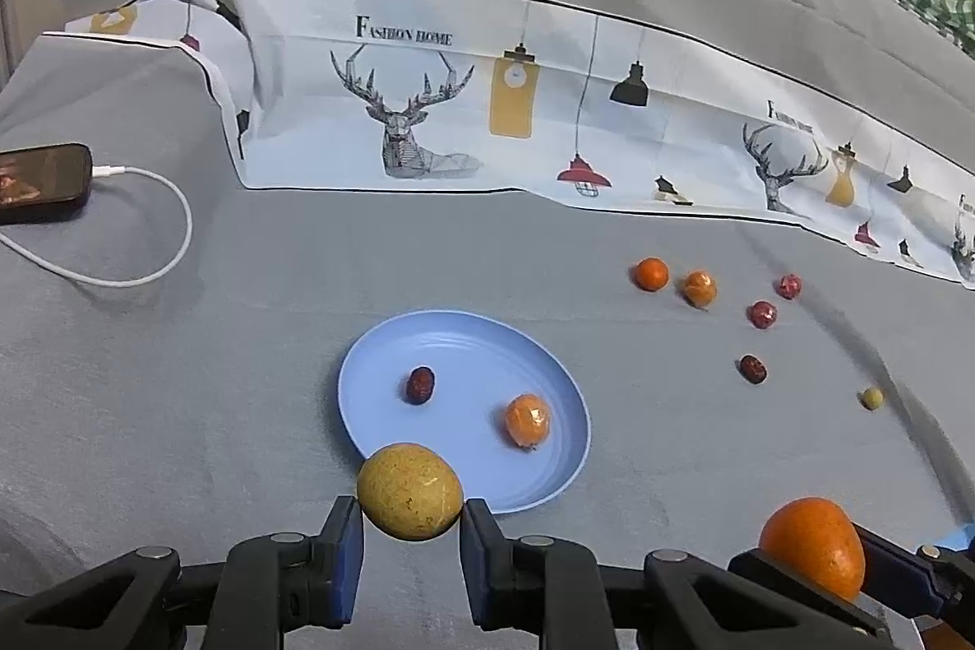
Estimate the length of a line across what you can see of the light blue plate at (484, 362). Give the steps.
Actual span ≈ 20.0 cm
Opposite edges: (348, 353), (586, 455)
Span in pixels = sqrt((586 - 348)^2 + (455 - 353)^2) = 259 px
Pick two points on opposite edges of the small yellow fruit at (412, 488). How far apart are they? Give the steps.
Actual span ≈ 2.3 cm
Opposite edges: (375, 525), (442, 459)
Span in pixels = sqrt((442 - 375)^2 + (525 - 459)^2) = 94 px
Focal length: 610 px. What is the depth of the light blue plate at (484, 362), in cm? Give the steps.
Depth = focal length * actual span / span in pixels = 610 * 20.0 / 259 = 47.1 cm
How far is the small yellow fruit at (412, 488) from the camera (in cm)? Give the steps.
Depth = focal length * actual span / span in pixels = 610 * 2.3 / 94 = 14.9 cm
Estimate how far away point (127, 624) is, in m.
0.07
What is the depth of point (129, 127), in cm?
41.6
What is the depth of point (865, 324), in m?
0.68
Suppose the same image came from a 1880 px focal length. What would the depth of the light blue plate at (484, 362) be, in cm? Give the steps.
Depth = focal length * actual span / span in pixels = 1880 * 20.0 / 259 = 145.2 cm
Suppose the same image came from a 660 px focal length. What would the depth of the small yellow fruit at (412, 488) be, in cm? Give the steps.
Depth = focal length * actual span / span in pixels = 660 * 2.3 / 94 = 16.1 cm
